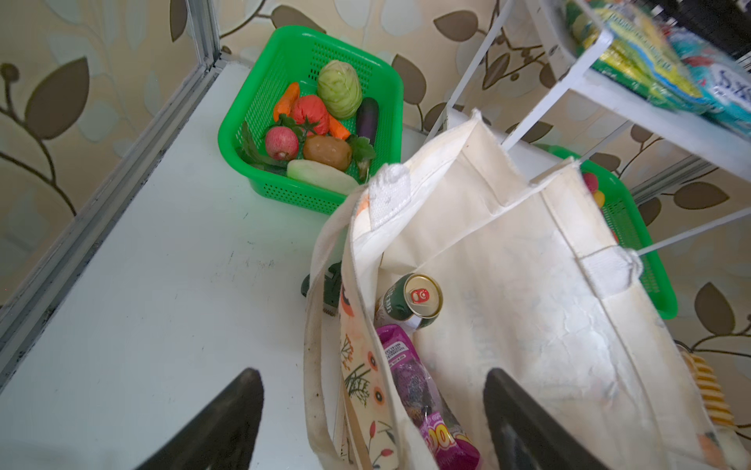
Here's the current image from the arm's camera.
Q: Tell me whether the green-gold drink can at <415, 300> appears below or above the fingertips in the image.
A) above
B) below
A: A
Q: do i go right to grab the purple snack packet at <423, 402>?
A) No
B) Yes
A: B
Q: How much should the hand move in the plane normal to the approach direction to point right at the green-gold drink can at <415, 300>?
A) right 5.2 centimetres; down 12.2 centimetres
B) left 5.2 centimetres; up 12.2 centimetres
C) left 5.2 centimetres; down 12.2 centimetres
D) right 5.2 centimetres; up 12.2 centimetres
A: A
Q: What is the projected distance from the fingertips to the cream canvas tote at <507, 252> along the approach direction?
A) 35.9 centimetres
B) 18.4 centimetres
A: B
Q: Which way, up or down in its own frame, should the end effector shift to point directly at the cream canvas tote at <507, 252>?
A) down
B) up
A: A
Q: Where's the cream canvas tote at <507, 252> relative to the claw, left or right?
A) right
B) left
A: A
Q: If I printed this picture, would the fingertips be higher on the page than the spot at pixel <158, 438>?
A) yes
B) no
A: A
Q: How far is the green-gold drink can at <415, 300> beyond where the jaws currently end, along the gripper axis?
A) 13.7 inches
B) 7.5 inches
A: B
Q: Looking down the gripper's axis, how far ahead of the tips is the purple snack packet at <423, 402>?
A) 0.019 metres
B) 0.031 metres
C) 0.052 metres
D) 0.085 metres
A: D
